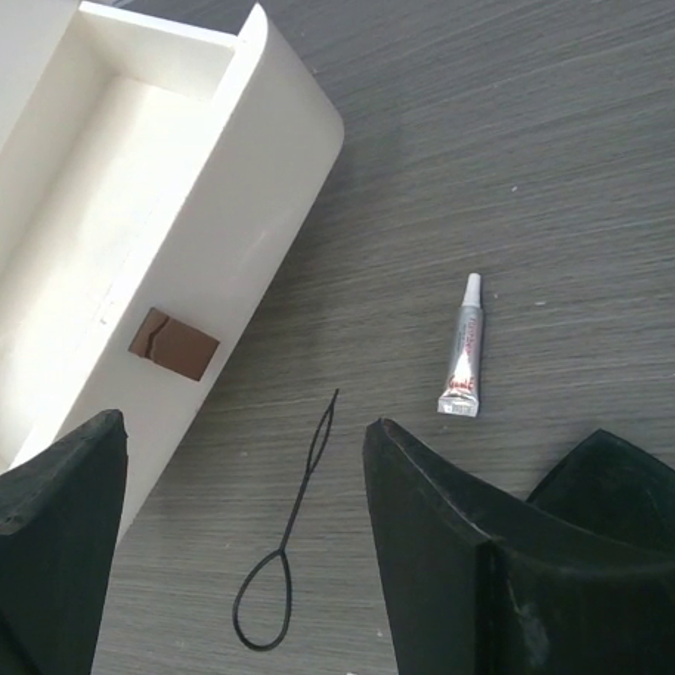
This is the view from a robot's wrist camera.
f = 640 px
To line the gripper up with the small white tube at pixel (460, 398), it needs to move 0.103m right.
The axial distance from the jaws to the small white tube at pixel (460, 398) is 0.101m.
